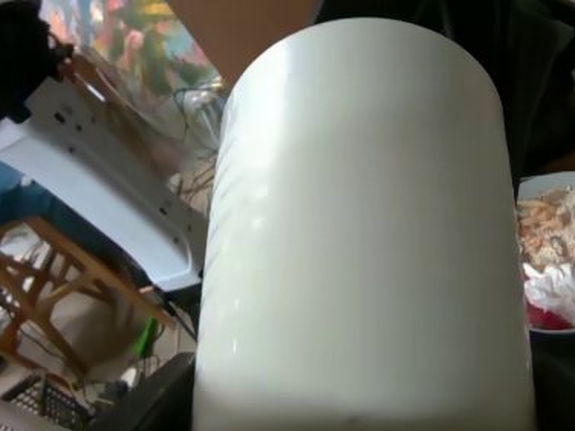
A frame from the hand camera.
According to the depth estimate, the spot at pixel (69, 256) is 2031 mm from the camera.
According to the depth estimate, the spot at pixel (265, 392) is 73 mm from the camera.
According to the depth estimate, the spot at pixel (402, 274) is 73 mm from the camera.
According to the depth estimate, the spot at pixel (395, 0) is 154 mm from the camera.
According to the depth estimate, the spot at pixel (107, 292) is 2256 mm from the camera.
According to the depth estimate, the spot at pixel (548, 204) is 476 mm from the camera.
